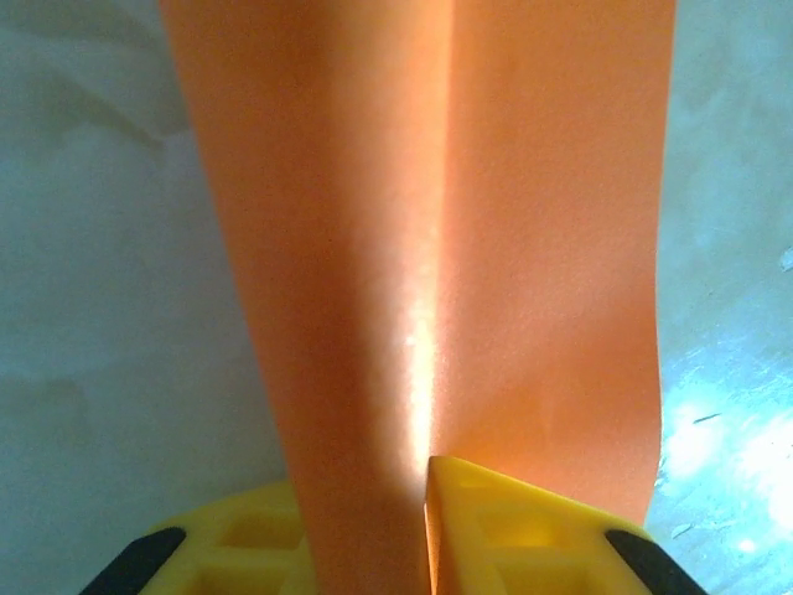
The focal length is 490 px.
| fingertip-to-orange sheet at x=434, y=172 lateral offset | 0.006m right. |
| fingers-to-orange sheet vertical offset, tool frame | 0.058m up. |
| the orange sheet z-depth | 0.071m. |
